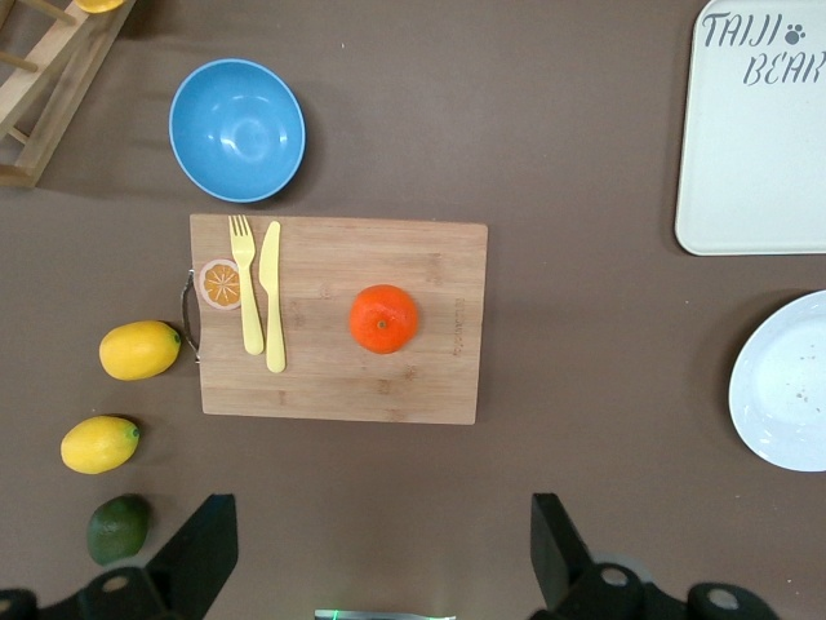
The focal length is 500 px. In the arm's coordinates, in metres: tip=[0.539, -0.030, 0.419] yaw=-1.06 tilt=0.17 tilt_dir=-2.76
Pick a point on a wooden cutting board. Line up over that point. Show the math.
Wooden cutting board: at (426, 264)
Going straight down, the gripper lands at: (415, 277)
Offset right in the picture: about 0.013 m
Offset up in the picture: about 0.015 m
Picture right, in the arm's axes = (cos(yaw), sin(yaw)) = (cos(-1.06), sin(-1.06)) = (0.489, -0.872)
Picture up, in the arm's axes = (-sin(yaw), cos(yaw)) = (0.872, 0.489)
Move = offset right * picture right + offset up * picture up = 0.013 * (0.489, -0.872) + 0.015 * (0.872, 0.489) = (0.019, -0.004) m
Target = tip + move = (0.539, -0.030) + (0.019, -0.004) = (0.558, -0.034) m
Length of the move = sqrt(0.019^2 + (-0.004)^2) = 0.019 m
Lined up to begin with (within 0.02 m)? 0.019 < 0.02, so yes
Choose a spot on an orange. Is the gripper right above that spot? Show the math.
Orange: at (385, 318)
Going straight down, the gripper lands at: (415, 277)
Offset right in the picture: about -0.030 m
Offset up in the picture: about -0.031 m
Picture right, in the arm's axes = (cos(yaw), sin(yaw)) = (cos(-1.06), sin(-1.06)) = (0.489, -0.872)
Picture up, in the arm's axes = (-sin(yaw), cos(yaw)) = (0.872, 0.489)
Move = offset right * picture right + offset up * picture up = -0.030 * (0.489, -0.872) + (-0.031) * (0.872, 0.489) = (-0.042, 0.011) m
Target = tip + move = (0.539, -0.030) + (-0.042, 0.011) = (0.497, -0.019) m
Length of the move = sqrt((-0.042)^2 + 0.011^2) = 0.043 m
Lined up (within 0.02 m)? 0.043 >= 0.02, so no
